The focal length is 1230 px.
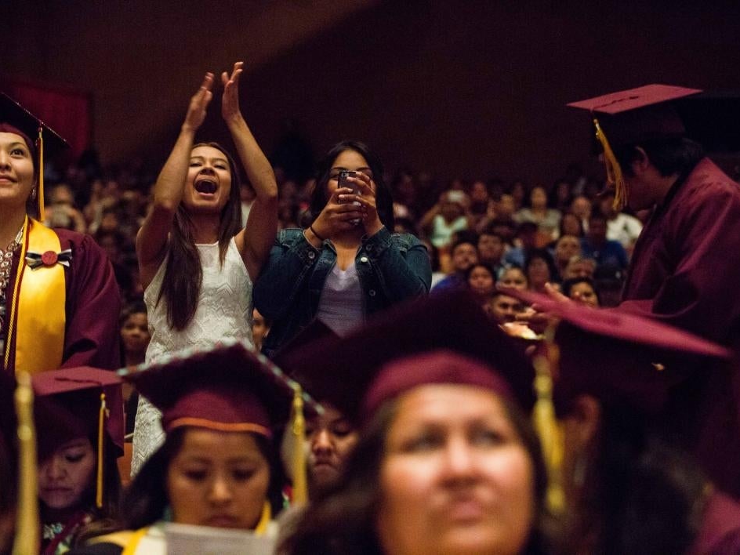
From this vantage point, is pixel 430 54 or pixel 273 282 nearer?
pixel 273 282

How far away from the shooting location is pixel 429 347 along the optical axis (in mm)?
2312

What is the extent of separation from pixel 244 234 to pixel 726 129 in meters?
11.9

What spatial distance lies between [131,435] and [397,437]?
2.96 m

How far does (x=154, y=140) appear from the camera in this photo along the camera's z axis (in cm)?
1637

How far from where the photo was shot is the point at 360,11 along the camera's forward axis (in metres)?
15.7

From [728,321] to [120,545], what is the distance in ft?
6.13

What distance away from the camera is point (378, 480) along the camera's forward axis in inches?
82.9

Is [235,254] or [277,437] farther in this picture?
[235,254]

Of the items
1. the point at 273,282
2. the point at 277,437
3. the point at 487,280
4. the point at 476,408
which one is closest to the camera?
the point at 476,408

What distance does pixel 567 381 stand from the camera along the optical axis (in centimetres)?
254

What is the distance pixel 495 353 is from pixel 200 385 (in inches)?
29.0

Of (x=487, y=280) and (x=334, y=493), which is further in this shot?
(x=487, y=280)

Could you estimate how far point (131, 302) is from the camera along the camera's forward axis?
631 centimetres

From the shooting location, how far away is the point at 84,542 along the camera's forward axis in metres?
2.96

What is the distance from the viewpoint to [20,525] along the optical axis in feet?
7.54

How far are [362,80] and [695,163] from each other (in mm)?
12781

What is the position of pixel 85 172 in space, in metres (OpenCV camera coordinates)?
(-3.28, -1.21, 14.19)

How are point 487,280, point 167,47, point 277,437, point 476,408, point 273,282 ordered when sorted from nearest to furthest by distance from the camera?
point 476,408 < point 277,437 < point 273,282 < point 487,280 < point 167,47

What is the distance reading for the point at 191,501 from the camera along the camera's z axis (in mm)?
2626

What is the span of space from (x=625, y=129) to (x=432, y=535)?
7.26ft

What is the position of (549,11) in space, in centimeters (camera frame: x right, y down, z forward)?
(232, -345, 1603)

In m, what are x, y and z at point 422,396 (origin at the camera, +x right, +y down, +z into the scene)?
(0.09, 0.21, 2.17)
